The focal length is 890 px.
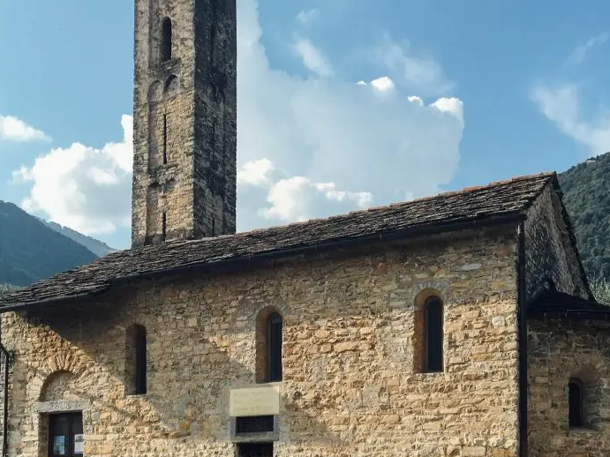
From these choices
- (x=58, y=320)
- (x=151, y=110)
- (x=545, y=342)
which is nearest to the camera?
(x=545, y=342)

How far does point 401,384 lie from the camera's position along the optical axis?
14756mm

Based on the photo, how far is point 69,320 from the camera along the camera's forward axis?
1846cm

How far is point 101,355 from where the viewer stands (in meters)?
17.9

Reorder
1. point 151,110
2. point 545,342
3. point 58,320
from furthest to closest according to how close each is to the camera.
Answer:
point 151,110
point 58,320
point 545,342

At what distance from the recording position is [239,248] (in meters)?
16.9

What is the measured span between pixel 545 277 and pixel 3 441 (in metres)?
11.6

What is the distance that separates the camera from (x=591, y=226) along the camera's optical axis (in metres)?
44.2

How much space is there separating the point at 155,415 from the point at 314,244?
186 inches

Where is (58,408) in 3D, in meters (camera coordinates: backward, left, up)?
(-18.32, 5.08, -3.70)

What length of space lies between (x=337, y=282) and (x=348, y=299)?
0.36 metres

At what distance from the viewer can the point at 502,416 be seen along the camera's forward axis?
1386 centimetres

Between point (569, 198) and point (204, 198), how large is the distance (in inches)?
1180

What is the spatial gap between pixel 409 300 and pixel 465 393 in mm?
1746

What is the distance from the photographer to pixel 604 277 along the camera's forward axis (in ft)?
134

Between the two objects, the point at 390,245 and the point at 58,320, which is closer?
the point at 390,245

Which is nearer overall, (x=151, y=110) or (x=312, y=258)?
(x=312, y=258)

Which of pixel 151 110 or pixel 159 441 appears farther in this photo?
pixel 151 110

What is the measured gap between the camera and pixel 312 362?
15620 millimetres

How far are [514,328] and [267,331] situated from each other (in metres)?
4.62

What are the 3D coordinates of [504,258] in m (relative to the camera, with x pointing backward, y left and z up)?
(-14.19, -3.13, -0.46)

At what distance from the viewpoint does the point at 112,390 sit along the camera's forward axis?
57.9 feet

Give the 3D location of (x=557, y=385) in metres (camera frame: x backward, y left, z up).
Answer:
(-14.39, -3.98, -2.47)
